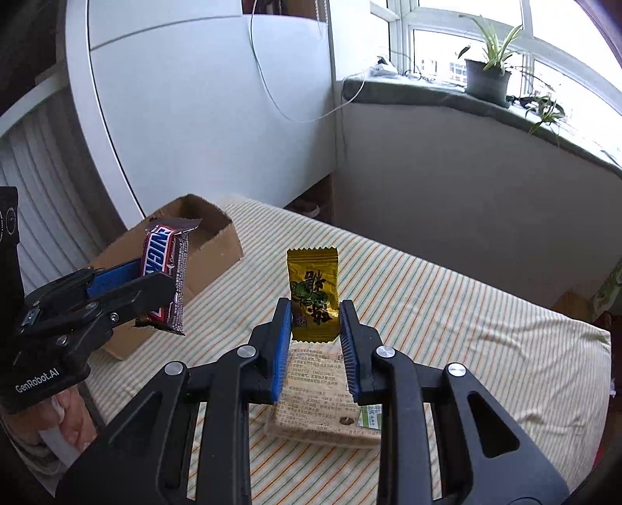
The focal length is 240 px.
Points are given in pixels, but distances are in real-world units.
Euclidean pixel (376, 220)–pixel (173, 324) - 31.1 inches
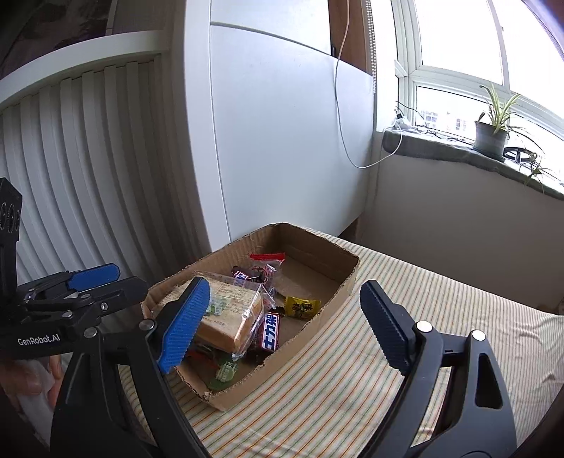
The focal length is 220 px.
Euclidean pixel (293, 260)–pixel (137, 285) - 10.8 inches
